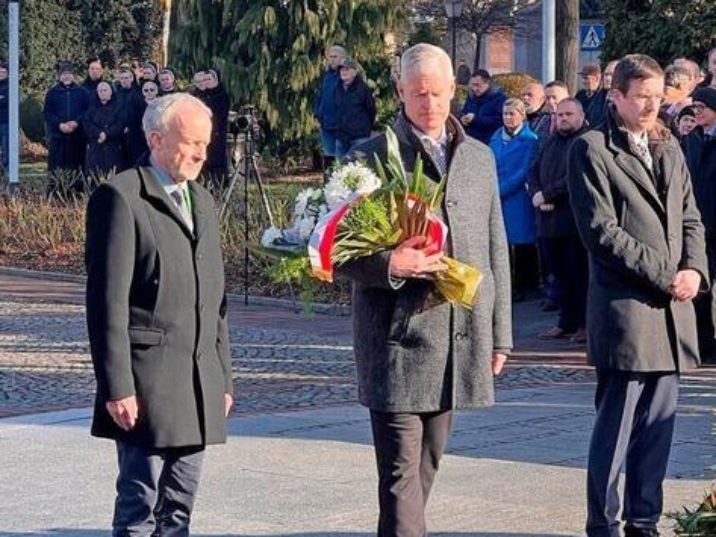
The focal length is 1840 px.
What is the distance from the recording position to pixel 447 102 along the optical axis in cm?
666

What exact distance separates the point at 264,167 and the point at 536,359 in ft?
55.0

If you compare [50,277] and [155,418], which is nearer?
[155,418]

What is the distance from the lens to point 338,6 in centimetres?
2918

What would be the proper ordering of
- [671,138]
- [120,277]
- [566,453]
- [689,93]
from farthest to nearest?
[689,93] > [566,453] > [671,138] > [120,277]

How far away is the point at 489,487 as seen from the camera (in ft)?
28.6

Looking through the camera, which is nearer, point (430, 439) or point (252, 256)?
point (430, 439)

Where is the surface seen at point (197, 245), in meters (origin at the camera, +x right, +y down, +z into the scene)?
(-0.57, -0.08, 6.53)

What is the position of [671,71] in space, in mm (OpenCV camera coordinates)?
(2255, -1416, 13305)

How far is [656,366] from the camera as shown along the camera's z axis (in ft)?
23.7

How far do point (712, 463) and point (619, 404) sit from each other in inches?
87.6

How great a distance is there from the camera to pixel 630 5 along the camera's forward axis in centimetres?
2119

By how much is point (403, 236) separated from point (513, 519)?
79.9 inches

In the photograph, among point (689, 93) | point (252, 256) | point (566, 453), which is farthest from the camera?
point (252, 256)

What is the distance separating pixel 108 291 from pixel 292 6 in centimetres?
2302

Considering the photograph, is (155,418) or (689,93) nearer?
(155,418)

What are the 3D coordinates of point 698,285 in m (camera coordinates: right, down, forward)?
(1.35, 0.07, 7.32)

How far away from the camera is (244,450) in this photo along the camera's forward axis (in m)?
9.72

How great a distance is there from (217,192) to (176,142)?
13.8 meters

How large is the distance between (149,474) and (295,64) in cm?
2290

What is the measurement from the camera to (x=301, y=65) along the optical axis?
28968 millimetres

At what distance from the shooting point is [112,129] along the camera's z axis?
958 inches

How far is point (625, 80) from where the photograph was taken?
7226 mm
